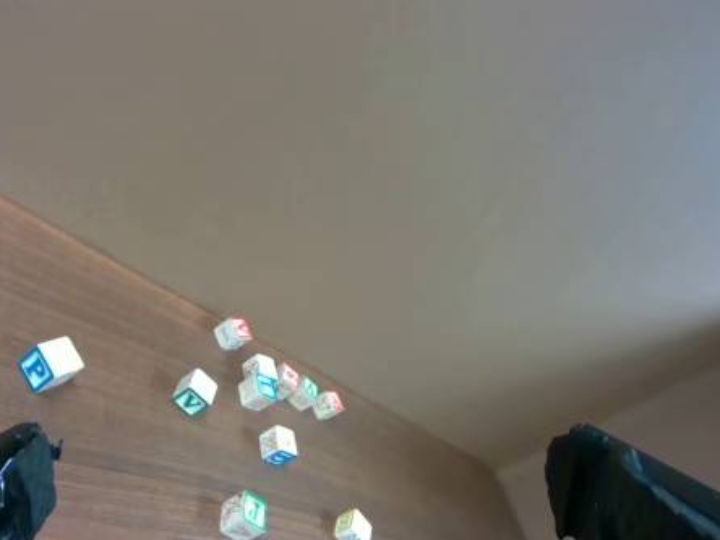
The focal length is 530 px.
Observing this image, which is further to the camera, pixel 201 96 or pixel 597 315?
pixel 597 315

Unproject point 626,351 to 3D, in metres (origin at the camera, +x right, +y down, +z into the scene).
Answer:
(0.467, 0.143, 0.972)

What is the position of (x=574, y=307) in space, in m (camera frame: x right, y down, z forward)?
(0.325, 0.057, 0.835)

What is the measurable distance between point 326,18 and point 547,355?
691 mm

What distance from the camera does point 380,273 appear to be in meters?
0.677

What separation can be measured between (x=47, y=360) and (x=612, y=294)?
770 mm

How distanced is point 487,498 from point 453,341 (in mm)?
449

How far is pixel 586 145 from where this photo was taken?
0.606 m

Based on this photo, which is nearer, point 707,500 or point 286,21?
point 707,500

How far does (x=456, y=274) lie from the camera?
0.715 m

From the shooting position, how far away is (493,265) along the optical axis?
720 millimetres

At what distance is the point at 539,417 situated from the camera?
108.2 cm

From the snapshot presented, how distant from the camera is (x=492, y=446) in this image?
113.7 cm

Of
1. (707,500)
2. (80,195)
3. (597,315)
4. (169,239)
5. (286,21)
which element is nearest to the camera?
(707,500)

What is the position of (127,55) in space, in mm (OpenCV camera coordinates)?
(-191, -176, 413)

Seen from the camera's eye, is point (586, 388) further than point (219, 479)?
Yes

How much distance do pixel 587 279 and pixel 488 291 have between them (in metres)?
0.154

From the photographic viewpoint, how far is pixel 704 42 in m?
0.549

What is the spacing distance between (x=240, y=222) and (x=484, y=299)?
1.240 feet

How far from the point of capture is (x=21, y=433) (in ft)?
0.273

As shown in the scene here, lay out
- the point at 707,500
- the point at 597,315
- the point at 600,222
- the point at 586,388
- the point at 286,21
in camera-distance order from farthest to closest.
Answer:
1. the point at 586,388
2. the point at 597,315
3. the point at 600,222
4. the point at 286,21
5. the point at 707,500

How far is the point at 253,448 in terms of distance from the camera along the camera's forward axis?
1.878 feet

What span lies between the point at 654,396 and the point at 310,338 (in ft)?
2.602
